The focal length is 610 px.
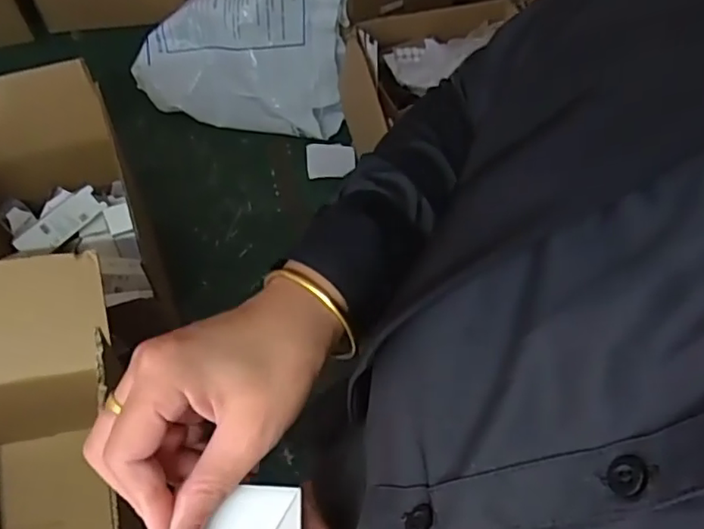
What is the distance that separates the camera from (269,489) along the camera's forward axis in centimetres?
29.8

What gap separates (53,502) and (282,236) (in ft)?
2.962

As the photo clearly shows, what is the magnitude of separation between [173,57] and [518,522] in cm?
178.6

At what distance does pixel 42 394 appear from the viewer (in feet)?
2.709

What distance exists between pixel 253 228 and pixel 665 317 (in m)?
1.562

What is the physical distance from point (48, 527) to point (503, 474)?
108.6 centimetres

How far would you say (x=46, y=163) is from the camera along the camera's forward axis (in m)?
1.369

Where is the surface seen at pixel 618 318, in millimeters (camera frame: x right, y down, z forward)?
(77, 16, 179)

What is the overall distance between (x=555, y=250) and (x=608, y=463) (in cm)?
6.8

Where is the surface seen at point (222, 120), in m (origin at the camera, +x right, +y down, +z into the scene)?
(-0.390, -0.420, 1.832)

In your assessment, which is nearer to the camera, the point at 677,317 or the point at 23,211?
the point at 677,317

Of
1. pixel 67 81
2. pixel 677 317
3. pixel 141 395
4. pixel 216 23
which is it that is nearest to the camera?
pixel 677 317

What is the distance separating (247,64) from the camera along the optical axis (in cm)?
171.8

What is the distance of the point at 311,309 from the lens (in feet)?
0.979

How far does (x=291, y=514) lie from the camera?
29.4cm

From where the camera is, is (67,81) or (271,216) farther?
(271,216)

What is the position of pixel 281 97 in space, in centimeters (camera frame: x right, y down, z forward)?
(-20.3, -46.8, 176.5)

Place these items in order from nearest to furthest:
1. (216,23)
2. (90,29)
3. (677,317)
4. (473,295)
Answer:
(677,317) → (473,295) → (216,23) → (90,29)

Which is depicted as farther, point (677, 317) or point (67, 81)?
point (67, 81)

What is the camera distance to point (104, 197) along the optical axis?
1441 millimetres

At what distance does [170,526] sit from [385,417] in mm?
118

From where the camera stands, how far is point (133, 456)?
0.257m

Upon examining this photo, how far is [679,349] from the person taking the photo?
0.170m
